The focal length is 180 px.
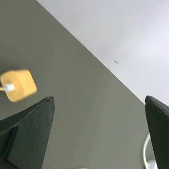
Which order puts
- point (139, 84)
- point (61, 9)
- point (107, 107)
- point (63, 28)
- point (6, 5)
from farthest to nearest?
point (139, 84) → point (107, 107) → point (63, 28) → point (61, 9) → point (6, 5)

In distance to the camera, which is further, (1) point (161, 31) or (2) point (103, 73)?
(2) point (103, 73)

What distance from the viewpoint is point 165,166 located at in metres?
0.101

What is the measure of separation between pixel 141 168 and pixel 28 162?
0.475m

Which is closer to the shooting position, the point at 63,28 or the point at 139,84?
the point at 63,28

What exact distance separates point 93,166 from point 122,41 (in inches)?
10.98

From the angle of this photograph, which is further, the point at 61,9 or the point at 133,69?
the point at 133,69

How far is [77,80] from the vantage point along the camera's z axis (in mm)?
397

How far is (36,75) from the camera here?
33.2 cm

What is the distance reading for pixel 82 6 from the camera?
0.346 m

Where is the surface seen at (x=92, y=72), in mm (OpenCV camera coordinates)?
(21, -30, 437)

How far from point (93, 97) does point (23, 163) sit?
1.079 ft

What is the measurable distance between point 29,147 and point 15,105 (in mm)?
209

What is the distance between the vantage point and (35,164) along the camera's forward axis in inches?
4.36

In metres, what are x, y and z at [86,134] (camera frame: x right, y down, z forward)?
(0.005, 0.108, 0.383)

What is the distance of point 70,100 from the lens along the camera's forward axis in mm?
373

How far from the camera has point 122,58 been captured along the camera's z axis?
0.436 metres

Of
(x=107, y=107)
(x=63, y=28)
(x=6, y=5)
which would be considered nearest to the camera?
(x=6, y=5)

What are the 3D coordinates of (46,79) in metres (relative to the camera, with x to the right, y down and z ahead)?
(-0.071, -0.010, 0.344)

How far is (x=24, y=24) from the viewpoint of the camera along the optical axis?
1.099 ft

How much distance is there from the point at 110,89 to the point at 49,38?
0.207 meters

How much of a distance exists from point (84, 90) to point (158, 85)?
22.0 cm

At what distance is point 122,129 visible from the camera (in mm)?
471
